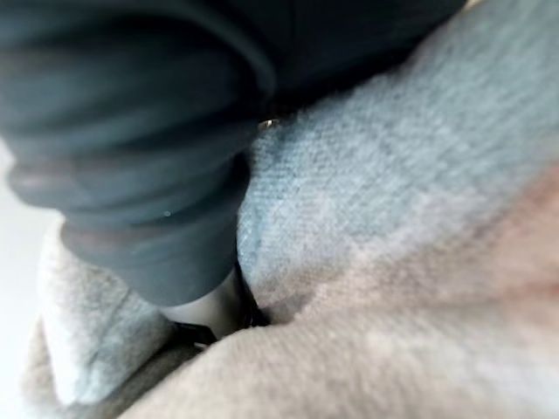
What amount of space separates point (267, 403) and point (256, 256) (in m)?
0.03

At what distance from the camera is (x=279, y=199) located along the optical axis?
6.8 centimetres

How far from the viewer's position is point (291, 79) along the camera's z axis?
0.06 meters

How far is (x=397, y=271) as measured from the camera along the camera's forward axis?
0.200ft

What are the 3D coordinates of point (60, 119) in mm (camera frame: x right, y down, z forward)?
(-33, -16, 41)

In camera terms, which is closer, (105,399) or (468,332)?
(468,332)

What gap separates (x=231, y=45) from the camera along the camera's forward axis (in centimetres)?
4.4

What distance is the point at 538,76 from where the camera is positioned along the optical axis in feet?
0.15

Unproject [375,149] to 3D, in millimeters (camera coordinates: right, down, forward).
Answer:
(24, -17, 61)

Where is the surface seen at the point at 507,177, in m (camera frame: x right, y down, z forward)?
(0.045, -0.008, 0.050)

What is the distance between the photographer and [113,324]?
0.07 metres

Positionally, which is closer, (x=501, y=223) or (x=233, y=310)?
(x=501, y=223)

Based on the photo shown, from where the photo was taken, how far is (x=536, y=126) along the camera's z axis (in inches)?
1.83

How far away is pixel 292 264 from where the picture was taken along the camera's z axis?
69 mm

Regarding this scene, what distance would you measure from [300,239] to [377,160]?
27 millimetres

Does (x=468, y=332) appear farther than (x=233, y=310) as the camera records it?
No

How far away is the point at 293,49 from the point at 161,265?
0.180 feet

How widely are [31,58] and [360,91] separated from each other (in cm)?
6.1

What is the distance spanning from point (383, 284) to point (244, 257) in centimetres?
3.6

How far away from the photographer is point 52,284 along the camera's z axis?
0.212ft
